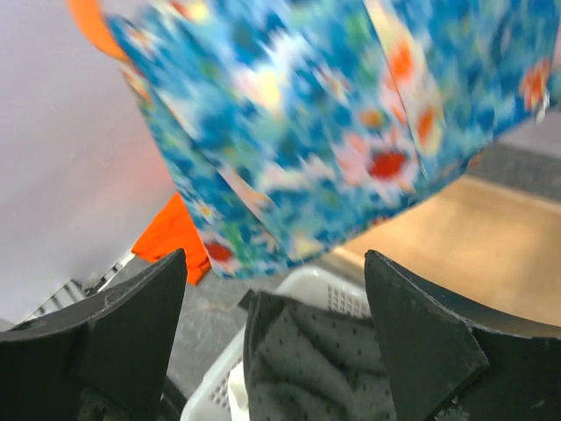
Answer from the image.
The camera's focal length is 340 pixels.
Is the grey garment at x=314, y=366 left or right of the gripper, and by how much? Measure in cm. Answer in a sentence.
The left-right offset of the grey garment at x=314, y=366 with respect to the end effector is 4 cm right.
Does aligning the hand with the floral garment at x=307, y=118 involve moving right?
Yes
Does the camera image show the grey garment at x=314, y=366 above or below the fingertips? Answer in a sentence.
In the camera image, the grey garment at x=314, y=366 is below the fingertips.
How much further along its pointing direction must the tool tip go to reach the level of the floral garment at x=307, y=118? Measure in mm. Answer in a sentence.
To be level with the floral garment at x=307, y=118, the gripper must still advance 60 mm.
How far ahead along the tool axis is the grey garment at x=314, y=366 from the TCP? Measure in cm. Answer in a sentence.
The remaining forward travel before the fingers are even with the grey garment at x=314, y=366 is 2 cm.
